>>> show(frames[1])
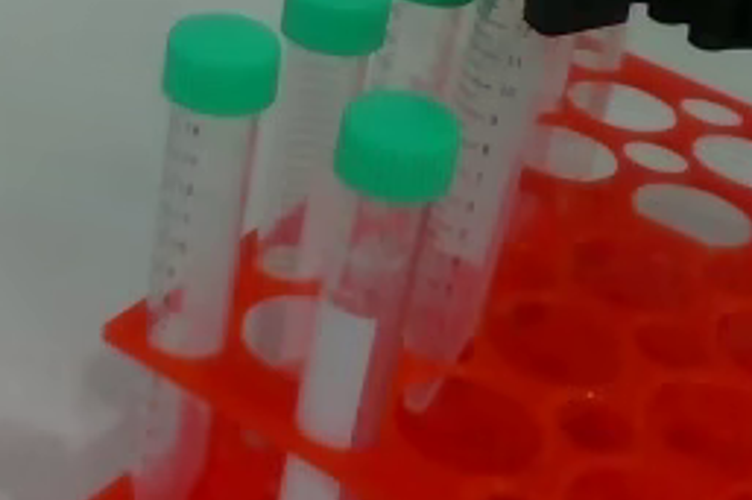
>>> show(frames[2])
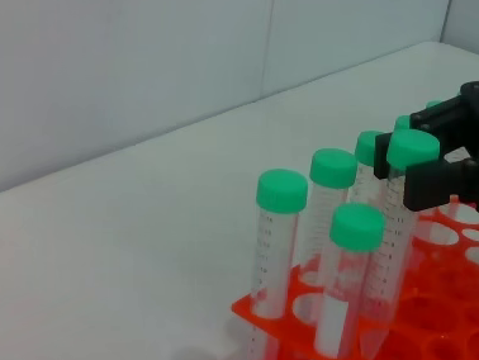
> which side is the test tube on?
right
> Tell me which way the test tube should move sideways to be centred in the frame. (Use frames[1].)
right
